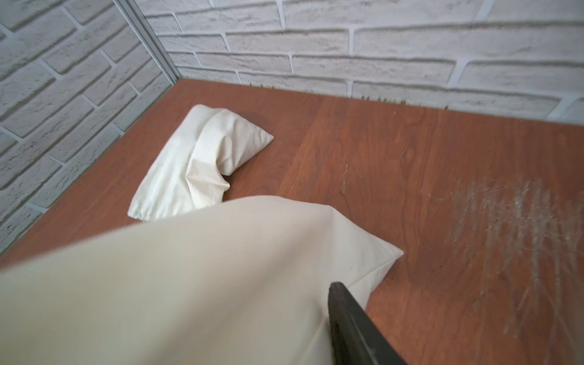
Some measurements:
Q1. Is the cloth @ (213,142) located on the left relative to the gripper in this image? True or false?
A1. True.

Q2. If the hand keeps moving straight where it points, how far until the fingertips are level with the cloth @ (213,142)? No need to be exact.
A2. Approx. 10 in.

